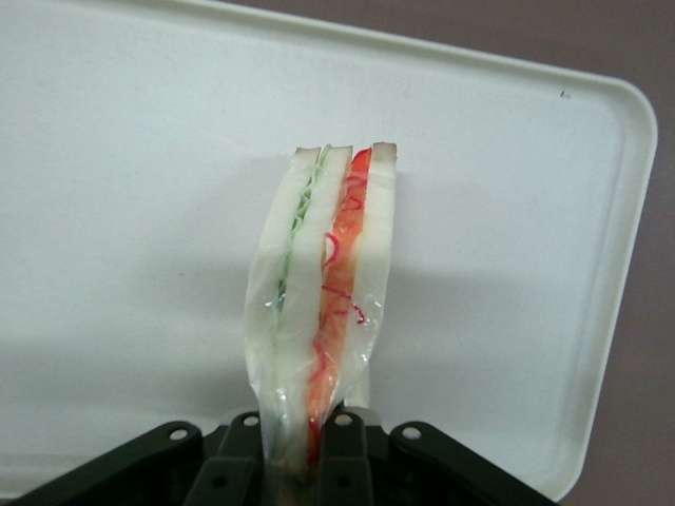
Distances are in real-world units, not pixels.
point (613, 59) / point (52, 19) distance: 30.2 cm.
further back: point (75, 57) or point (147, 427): Point (147, 427).
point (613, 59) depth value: 23.7 cm.
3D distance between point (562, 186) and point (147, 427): 28.1 cm.
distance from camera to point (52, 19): 19.9 cm.
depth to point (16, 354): 21.9 cm.
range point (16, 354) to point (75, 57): 15.9 cm.
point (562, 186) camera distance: 24.2 cm.
